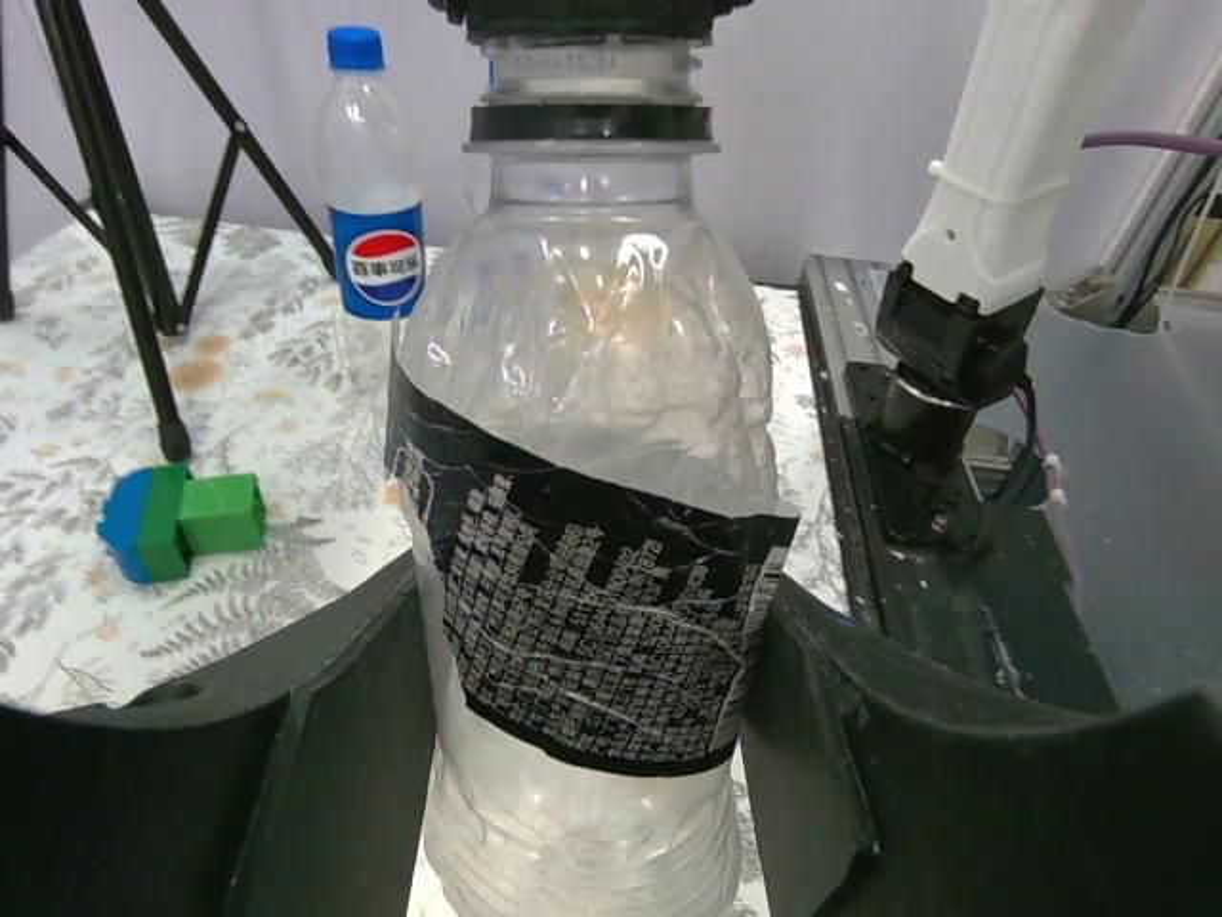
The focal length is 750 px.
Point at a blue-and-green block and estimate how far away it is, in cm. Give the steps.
Location: (167, 516)
Endpoints: (174, 464), (188, 574)
Size in pixels = √((188 − 174)² + (574 − 464)²) = 111 px
Physical size ≈ 6.6 cm
Distance = focal length × physical size ÷ size in pixels = 750 × 6.6 ÷ 111 = 44.6 cm
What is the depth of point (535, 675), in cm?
10.0
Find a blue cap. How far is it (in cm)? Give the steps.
Location: (354, 46)
Endpoints: (329, 48), (382, 48)
Size in pixels = 382 − 329 = 53 px
Physical size ≈ 2.9 cm
Distance = focal length × physical size ÷ size in pixels = 750 × 2.9 ÷ 53 = 41.0 cm
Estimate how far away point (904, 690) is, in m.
0.08
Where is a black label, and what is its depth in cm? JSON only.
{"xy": [604, 612], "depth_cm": 9.6}
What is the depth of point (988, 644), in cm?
42.6
